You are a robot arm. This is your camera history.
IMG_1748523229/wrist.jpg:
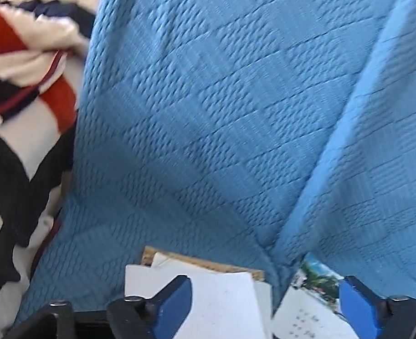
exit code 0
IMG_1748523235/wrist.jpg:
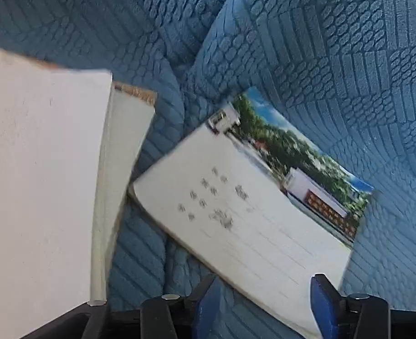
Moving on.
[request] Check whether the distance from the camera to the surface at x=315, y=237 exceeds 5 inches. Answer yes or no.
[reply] Yes.
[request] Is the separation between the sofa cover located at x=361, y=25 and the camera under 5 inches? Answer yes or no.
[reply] No.
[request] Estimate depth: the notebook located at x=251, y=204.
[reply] 10.7 inches.
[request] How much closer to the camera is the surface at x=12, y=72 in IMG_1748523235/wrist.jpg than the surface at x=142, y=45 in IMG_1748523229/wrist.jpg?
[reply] 8.5 inches.
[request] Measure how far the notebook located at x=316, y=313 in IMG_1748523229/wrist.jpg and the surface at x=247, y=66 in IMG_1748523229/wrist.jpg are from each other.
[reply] 15.0 inches.
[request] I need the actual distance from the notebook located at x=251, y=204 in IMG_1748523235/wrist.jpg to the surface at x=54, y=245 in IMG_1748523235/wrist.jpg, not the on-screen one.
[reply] 6.5 inches.
